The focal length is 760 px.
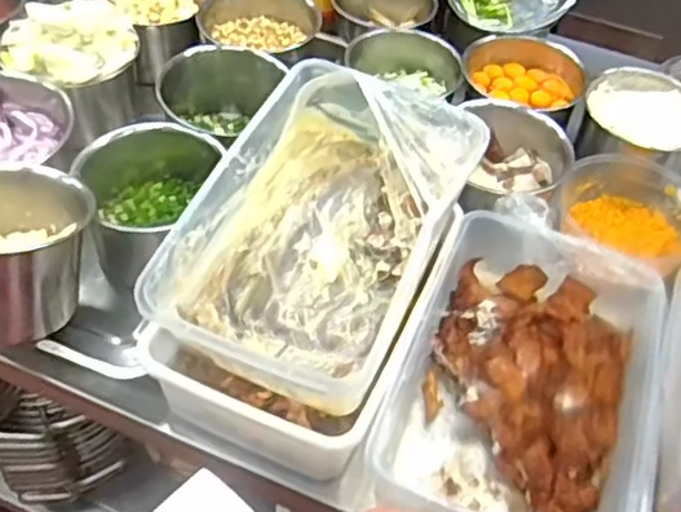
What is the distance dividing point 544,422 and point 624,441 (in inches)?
2.68

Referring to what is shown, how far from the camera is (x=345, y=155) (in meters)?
0.804

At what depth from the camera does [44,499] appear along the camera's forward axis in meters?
1.214

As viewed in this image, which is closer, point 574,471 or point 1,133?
point 574,471

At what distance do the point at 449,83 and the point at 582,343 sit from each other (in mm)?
417

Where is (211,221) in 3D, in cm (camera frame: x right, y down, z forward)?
(-11.4, -3.2, 68.6)

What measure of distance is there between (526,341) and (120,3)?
2.337ft

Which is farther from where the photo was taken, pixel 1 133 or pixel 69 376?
pixel 1 133

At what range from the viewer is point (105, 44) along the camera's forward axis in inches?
34.30

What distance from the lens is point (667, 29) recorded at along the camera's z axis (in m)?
1.825

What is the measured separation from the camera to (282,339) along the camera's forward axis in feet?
2.307

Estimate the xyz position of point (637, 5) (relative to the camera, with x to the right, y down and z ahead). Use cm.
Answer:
(73.9, -62.1, 181.9)

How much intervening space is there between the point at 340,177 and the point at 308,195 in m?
0.041

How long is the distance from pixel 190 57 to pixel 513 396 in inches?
19.69

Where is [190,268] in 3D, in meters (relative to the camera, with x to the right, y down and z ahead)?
(-0.130, 0.009, 0.677)

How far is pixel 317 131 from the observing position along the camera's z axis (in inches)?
31.36

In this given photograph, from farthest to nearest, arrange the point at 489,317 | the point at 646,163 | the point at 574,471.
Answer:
the point at 646,163
the point at 489,317
the point at 574,471

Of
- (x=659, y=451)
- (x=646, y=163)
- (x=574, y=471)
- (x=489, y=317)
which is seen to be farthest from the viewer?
(x=646, y=163)

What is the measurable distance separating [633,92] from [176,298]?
634 mm

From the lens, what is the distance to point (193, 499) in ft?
1.294

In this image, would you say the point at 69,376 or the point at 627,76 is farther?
the point at 627,76

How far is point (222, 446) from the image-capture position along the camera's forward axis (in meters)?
0.705

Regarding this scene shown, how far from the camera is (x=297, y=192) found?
30.52 inches
